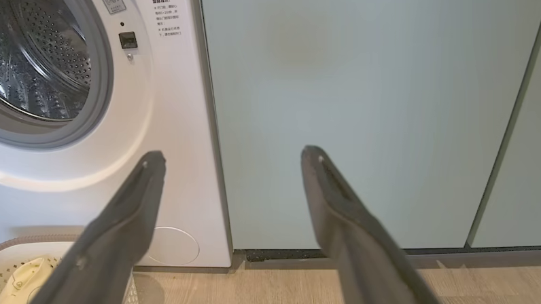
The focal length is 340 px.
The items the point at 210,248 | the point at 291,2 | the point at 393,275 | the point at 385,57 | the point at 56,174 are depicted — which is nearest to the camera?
the point at 393,275

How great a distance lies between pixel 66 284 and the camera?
0.06 m

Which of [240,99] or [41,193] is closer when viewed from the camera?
[240,99]

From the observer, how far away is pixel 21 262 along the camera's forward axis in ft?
1.88

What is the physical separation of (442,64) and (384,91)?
77 millimetres

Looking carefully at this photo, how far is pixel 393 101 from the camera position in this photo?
1.529 ft

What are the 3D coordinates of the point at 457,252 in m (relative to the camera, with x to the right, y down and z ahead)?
(0.337, 0.180, 0.659)

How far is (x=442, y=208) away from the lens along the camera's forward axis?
0.59m

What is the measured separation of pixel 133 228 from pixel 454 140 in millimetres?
523

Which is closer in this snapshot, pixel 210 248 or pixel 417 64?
pixel 417 64

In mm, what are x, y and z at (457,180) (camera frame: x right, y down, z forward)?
(288, 43, 553)

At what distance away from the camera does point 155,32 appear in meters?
0.39

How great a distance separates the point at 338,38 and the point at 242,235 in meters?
0.38

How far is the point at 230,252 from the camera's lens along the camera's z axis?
647mm

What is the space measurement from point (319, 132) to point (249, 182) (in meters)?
0.14

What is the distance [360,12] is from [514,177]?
1.223 feet

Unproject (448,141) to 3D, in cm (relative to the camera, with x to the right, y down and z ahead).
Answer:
(25.5, -1.6, 50.9)

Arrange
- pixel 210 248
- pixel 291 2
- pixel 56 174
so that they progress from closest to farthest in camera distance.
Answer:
pixel 291 2
pixel 56 174
pixel 210 248

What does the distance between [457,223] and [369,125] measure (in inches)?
10.42

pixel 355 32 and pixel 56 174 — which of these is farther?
pixel 56 174

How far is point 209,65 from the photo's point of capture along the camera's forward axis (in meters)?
0.43

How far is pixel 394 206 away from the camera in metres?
0.58

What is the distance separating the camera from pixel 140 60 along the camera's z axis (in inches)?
16.97
